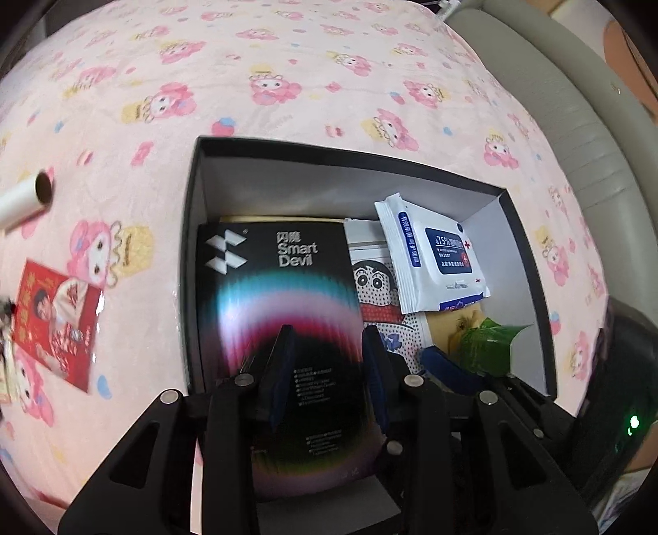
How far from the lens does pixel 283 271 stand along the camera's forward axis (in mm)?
156

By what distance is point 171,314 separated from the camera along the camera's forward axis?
0.163 metres

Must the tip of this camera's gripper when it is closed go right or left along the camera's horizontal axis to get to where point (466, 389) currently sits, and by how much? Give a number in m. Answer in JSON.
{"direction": "right", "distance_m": 0.089}

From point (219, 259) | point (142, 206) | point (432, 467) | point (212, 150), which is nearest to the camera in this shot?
point (432, 467)

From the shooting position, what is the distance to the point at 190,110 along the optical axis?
0.215m

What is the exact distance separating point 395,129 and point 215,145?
290 mm

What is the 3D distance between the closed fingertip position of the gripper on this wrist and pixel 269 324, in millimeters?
35

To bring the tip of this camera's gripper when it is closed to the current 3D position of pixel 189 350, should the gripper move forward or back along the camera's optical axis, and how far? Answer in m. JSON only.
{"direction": "back", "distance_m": 0.040}

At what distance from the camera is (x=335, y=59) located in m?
0.347

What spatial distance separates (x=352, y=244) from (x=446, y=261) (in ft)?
0.286

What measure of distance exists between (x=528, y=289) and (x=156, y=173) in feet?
1.267

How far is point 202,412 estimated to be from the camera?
67 mm

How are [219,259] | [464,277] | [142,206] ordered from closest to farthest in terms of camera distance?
[219,259] < [142,206] < [464,277]

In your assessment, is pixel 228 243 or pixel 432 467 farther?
pixel 228 243

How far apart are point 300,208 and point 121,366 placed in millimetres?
195

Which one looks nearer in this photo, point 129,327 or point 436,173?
point 129,327

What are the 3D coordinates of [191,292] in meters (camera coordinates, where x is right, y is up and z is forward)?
(-0.068, -0.012, 0.113)

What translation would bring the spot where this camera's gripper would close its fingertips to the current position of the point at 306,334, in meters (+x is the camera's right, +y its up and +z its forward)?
(-0.012, -0.005, 0.017)

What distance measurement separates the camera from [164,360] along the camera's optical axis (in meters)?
0.150

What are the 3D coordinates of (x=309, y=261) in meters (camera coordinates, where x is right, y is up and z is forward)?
(-0.012, 0.004, 0.164)

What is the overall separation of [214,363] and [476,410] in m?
0.128

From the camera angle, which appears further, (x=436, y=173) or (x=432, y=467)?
(x=436, y=173)

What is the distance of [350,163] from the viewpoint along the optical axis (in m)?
0.158

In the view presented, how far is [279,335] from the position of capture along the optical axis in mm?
112

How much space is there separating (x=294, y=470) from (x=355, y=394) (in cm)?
6.3

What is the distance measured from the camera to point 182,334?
8.9 centimetres

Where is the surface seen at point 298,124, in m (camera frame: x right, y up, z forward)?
(-0.034, 0.172, 0.268)
